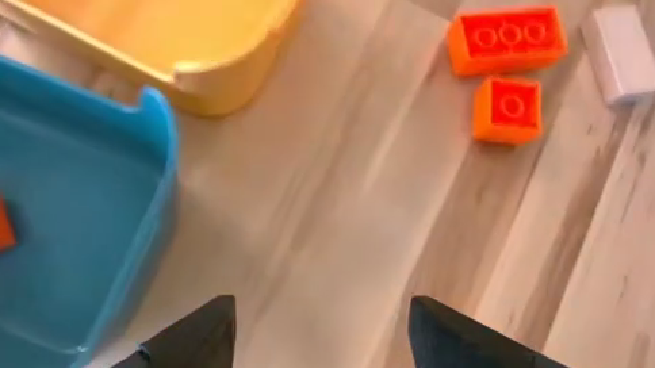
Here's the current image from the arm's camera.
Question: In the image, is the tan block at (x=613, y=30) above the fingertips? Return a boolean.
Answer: true

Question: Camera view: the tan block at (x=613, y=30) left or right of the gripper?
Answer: right

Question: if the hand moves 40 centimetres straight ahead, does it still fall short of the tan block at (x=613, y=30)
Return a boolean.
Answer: false

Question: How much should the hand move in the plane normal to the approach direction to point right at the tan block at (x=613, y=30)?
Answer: right 19.9 centimetres, up 8.9 centimetres

